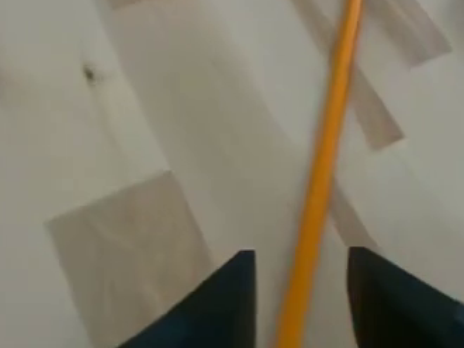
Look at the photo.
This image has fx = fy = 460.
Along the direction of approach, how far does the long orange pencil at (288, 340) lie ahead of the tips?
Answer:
22 mm.
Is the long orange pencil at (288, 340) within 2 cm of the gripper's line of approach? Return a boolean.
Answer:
False
